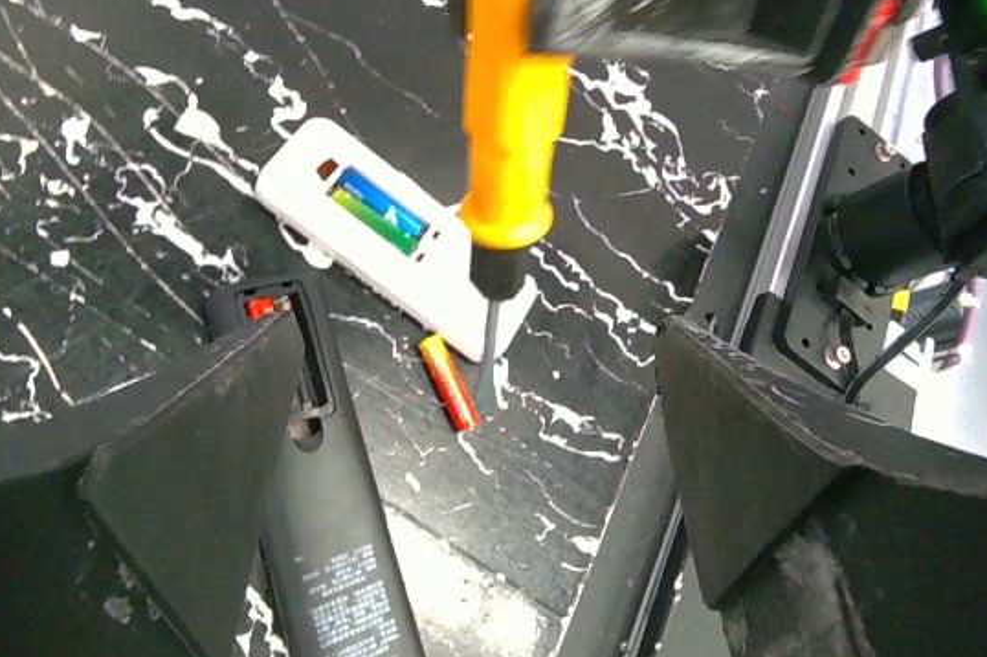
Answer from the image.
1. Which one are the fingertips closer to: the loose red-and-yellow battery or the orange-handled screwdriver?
The orange-handled screwdriver
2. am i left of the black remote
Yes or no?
No
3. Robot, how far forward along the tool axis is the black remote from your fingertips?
13 mm
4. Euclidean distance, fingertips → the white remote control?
170 mm
